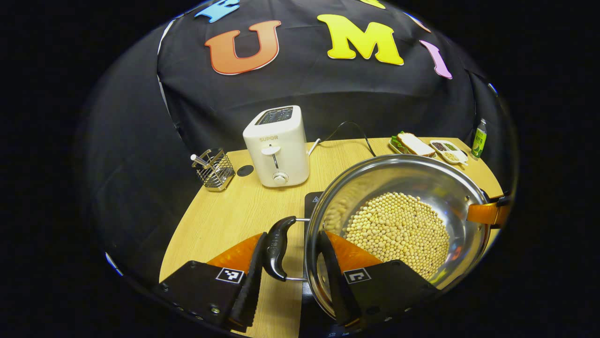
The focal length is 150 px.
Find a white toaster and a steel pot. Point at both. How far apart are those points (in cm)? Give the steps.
White toaster: at (279, 145), depth ≈ 26.8 cm
Steel pot: at (422, 173), depth ≈ 17.5 cm
Offset in the image plane ≈ 23.6 cm
Depth offset = 26.8 - 17.5 = 9.3 cm
Total distance = sqrt(offset in the image plane^2 + depth offset^2) = sqrt(23.6^2 + 9.3^2) = 25.4 cm
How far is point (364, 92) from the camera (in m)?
0.442
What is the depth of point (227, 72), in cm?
38.0
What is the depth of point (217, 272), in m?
0.056
